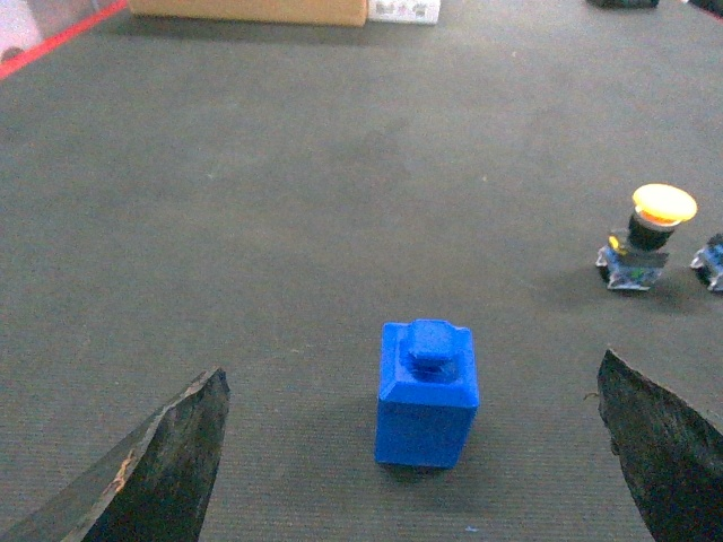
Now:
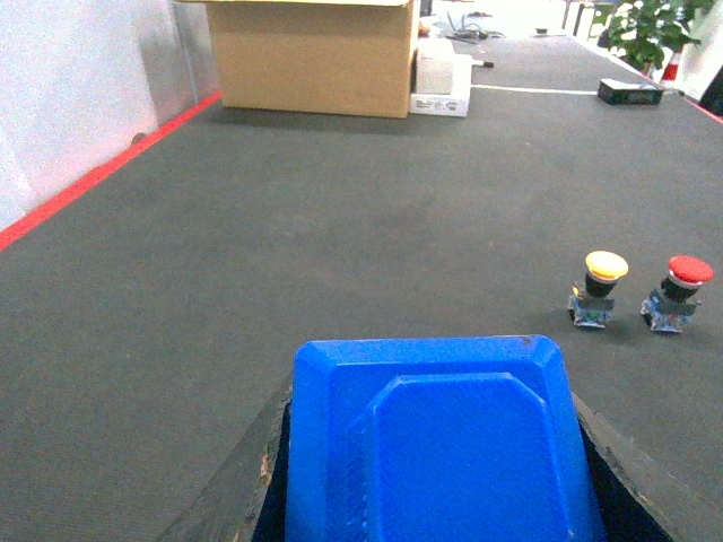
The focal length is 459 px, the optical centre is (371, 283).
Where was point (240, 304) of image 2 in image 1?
[135, 282]
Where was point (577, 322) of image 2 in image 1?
[613, 284]
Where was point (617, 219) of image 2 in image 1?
[635, 143]
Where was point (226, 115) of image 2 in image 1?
[134, 26]
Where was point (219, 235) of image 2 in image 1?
[113, 181]
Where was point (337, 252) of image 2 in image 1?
[278, 198]
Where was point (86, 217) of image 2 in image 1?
out of view
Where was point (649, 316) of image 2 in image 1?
[705, 272]
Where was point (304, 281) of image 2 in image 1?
[231, 243]
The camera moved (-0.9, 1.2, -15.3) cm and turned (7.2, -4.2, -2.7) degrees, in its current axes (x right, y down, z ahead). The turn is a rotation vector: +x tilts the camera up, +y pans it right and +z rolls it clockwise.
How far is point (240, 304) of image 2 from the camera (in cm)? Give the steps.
Same point in image 1: (135, 282)
Lens distortion: small
Corrected for the turn = (135, 282) rotated by (-7.2, 4.2, 2.7) degrees = (174, 329)
Parallax in x = 174 - 240 = -66 px
Pixels from centre = 174 - 371 = -197 px
Depth = (focal length * move right - pixels from centre * move ahead) / parallax = (459 * (-0.9) - (-197) * (-15.3)) / (-66) = (-413.1 - 3014.1) / (-66) = -3427.2 / (-66) = 51.9 cm
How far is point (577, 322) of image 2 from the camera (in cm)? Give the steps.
Same point in image 1: (613, 284)
Lens distortion: small
Corrected for the turn = (613, 284) rotated by (-7.2, 4.2, 2.7) degrees = (659, 356)
Parallax in x = 659 - 577 = 82 px
Pixels from centre = 659 - 371 = 288 px
Depth = (focal length * move right - pixels from centre * move ahead) / parallax = (459 * (-0.9) - 288 * (-15.3)) / 82 = (-413.1 - (-4406.4)) / 82 = 3993.3 / 82 = 48.7 cm
